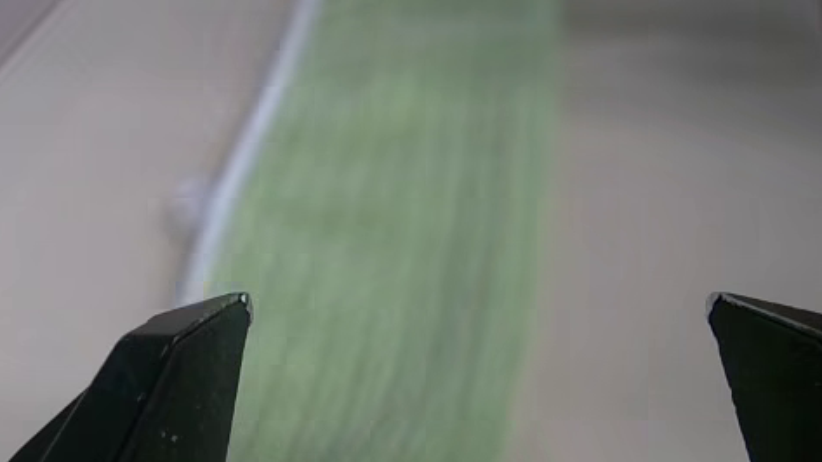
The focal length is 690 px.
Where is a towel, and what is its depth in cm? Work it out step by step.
Pixel: (391, 211)
Opposite edges: (187, 282), (529, 325)
Size in pixels = √((529 - 187)² + (325 - 282)²) = 345 px
Real size ≈ 11.1 cm
Depth = focal length × real size / size in pixels = 690 × 11.1 / 345 = 22.2 cm
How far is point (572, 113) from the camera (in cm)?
27.3
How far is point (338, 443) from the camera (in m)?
0.190
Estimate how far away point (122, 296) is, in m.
0.226
